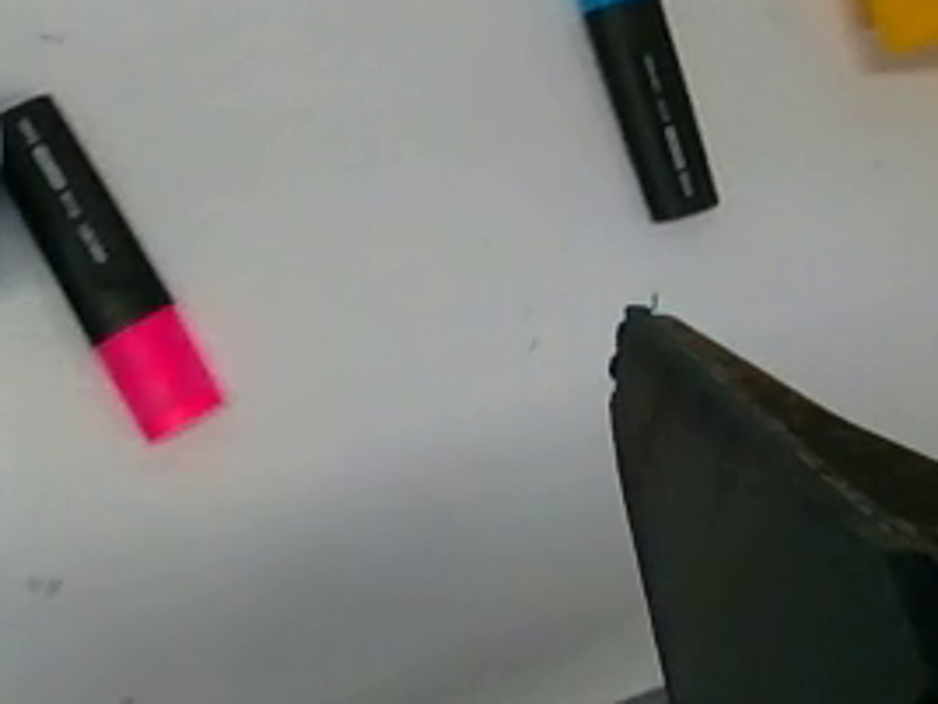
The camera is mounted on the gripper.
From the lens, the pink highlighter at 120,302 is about 0.391 meters away.
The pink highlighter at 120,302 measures 0.026 meters across.
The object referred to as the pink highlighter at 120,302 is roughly 0.105 meters long.
